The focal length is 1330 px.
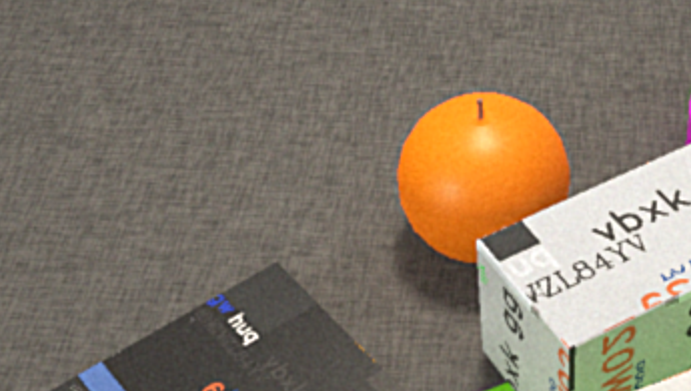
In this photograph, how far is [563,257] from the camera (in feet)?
1.704

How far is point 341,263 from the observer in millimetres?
631

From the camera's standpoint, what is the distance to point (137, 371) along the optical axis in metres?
0.565

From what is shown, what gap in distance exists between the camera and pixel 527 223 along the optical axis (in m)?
0.535

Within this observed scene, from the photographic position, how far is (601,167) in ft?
2.164

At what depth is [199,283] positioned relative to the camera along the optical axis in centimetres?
63.2

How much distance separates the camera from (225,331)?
57.6 cm
